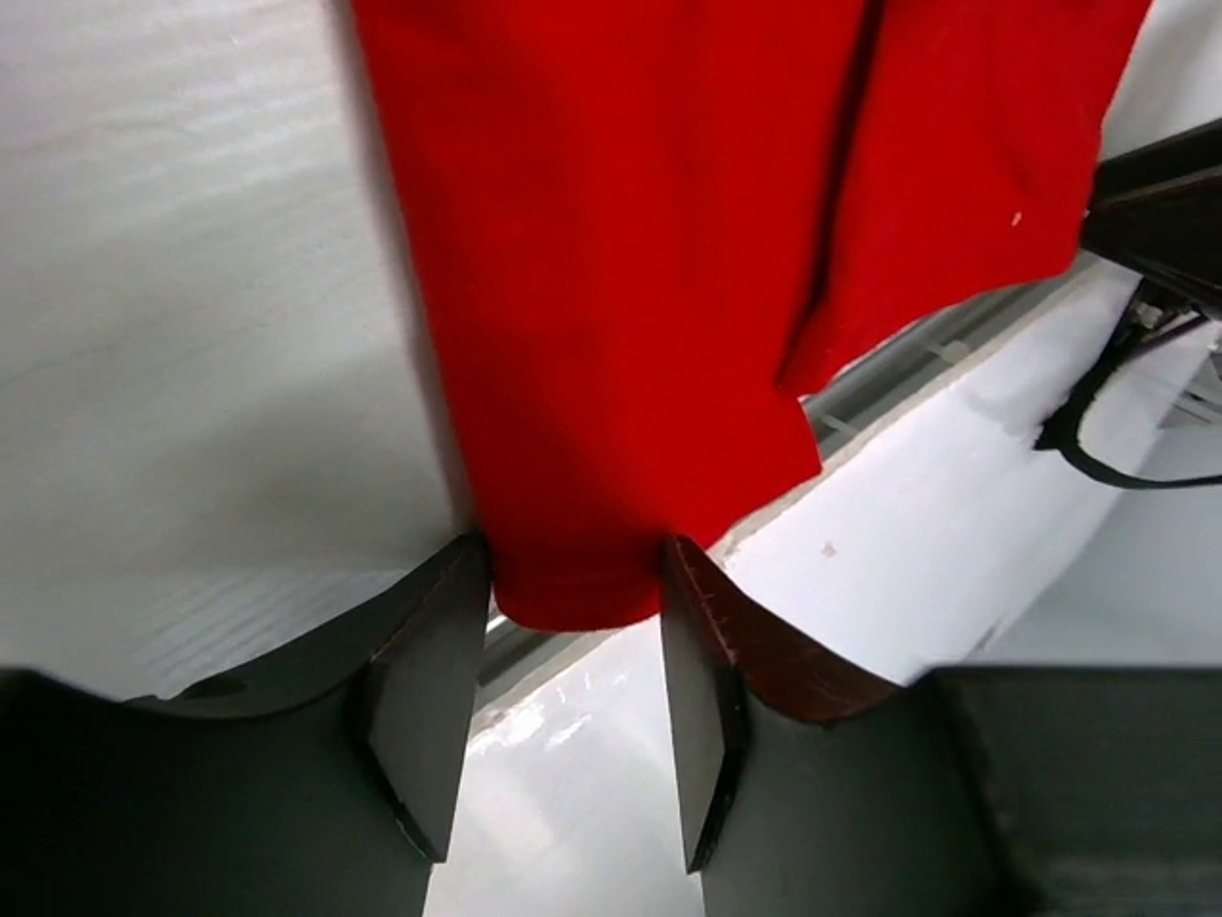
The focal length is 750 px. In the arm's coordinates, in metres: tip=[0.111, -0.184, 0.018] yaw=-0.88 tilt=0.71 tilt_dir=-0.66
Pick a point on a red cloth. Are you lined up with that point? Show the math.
Red cloth: at (617, 176)
Where the gripper would land if it went straight down: (569, 550)
Gap right in the image ≈ 0.015 m
Gap up in the image ≈ 0.070 m
Image right, in the arm's axes = (cos(yaw), sin(yaw)) = (cos(-0.88), sin(-0.88)) = (0.637, -0.771)
Image up, in the arm's axes = (-sin(yaw), cos(yaw)) = (0.771, 0.637)
Move = gap right * image right + gap up * image up = 0.015 * (0.637, -0.771) + 0.070 * (0.771, 0.637) = (0.064, 0.033) m
New position = tip + move = (0.111, -0.184) + (0.064, 0.033) = (0.175, -0.151) m
Distance to move = sqrt(0.064^2 + 0.033^2) = 0.072 m
Lined up (within 0.02 m)? 0.072 >= 0.02, so no
